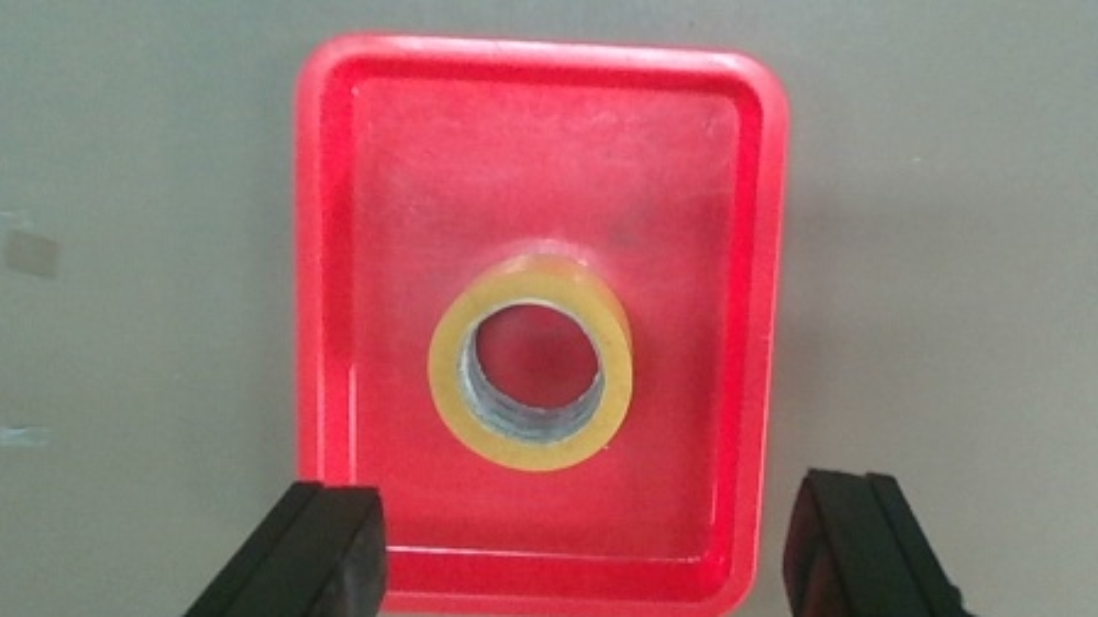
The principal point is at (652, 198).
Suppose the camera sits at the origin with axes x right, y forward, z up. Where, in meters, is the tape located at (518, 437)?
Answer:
(-0.071, 0.499, -0.126)
